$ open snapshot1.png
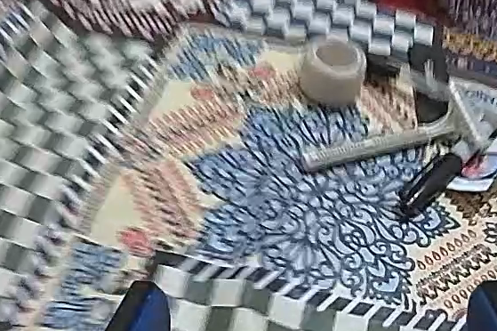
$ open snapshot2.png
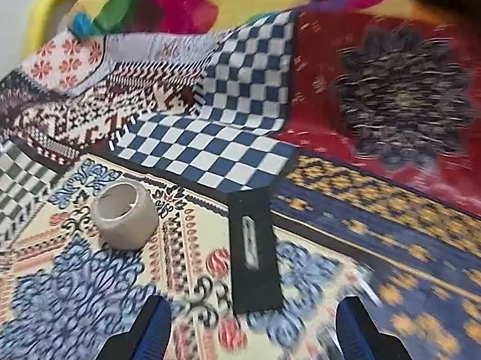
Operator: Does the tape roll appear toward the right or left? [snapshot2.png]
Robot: left
